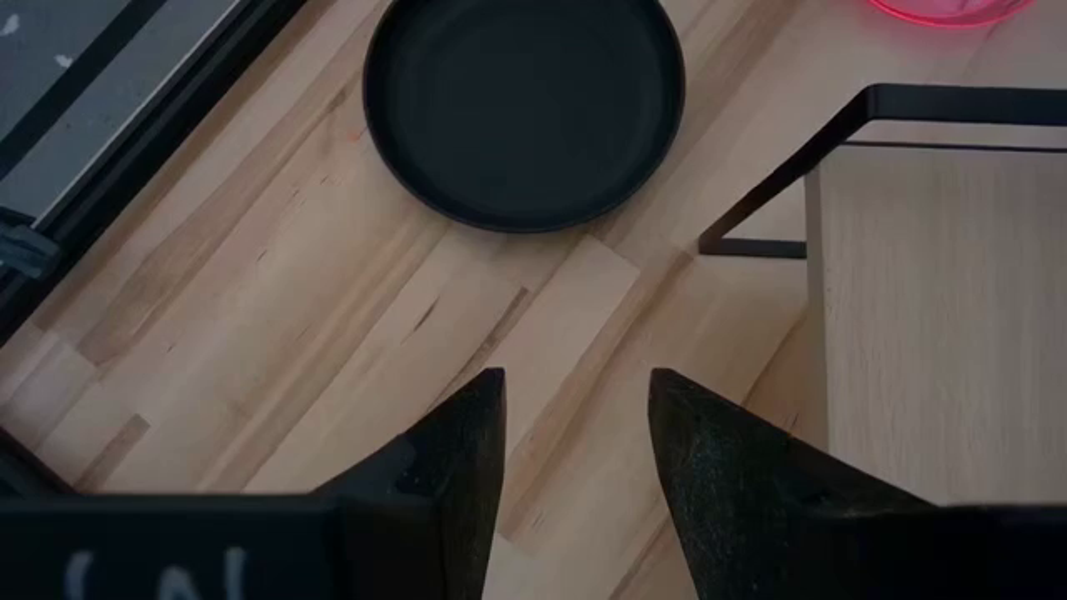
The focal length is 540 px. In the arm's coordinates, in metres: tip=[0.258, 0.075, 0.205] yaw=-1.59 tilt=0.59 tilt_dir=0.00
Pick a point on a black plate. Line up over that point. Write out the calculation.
Black plate: at (524, 90)
Spot straight below the gripper: (558, 424)
Offset right in the picture ≈ -0.021 m
Offset up in the picture ≈ 0.211 m
Picture right, in the arm's axes = (cos(yaw), sin(yaw)) = (cos(-1.59), sin(-1.59)) = (-0.019, -1.000)
Picture up, in the arm's axes = (-sin(yaw), cos(yaw)) = (1.000, -0.019)
Move = offset right · picture right + offset up · picture up = -0.021 · (-0.019, -1.000) + 0.211 · (1.000, -0.019) = (0.211, 0.017) m
Target = tip + move = (0.258, 0.075) + (0.211, 0.017) = (0.469, 0.092) m
Distance to move = √(0.211² + 0.017²) = 0.212 m
Already lined up (within 0.02 m)? 0.212 ≥ 0.02, so no
